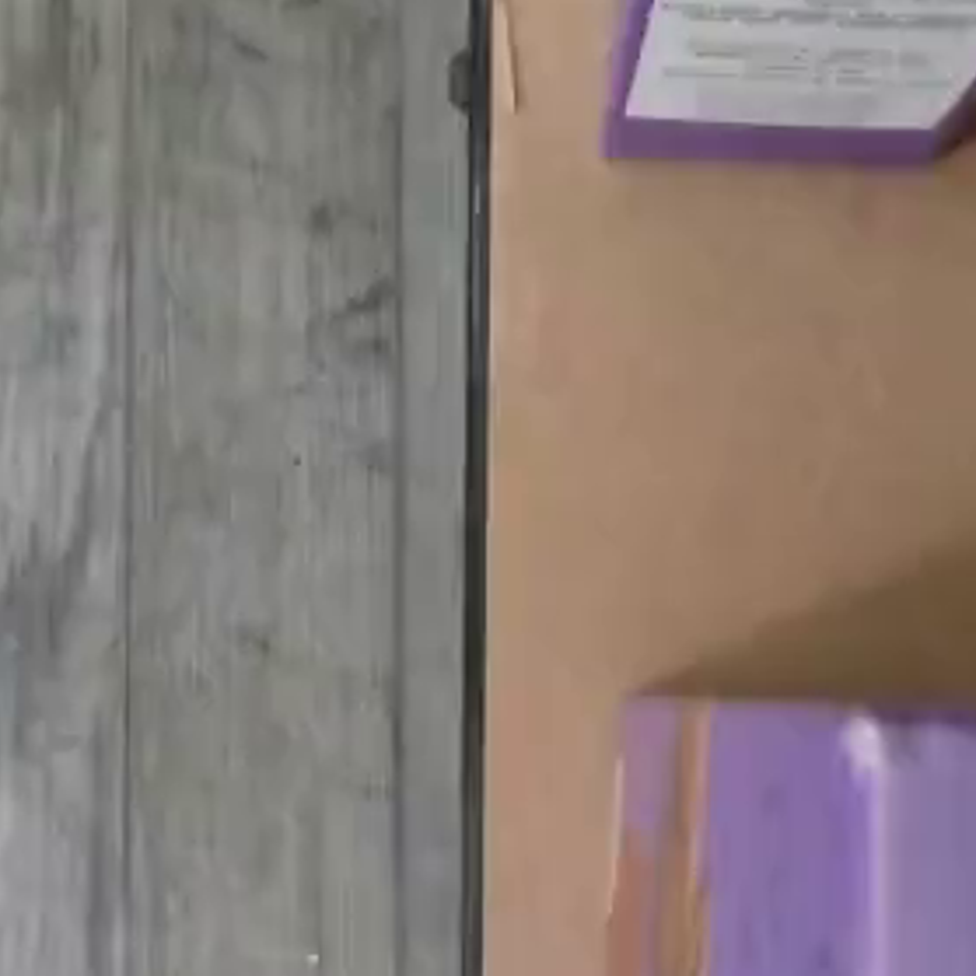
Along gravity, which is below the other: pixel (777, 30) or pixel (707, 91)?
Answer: Pixel (707, 91) is lower.
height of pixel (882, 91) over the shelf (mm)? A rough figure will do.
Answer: It's 39 millimeters up.
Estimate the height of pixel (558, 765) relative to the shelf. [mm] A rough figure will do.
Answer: It's 0 millimeters up.
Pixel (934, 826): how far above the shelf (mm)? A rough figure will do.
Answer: Its height is 197 millimeters.
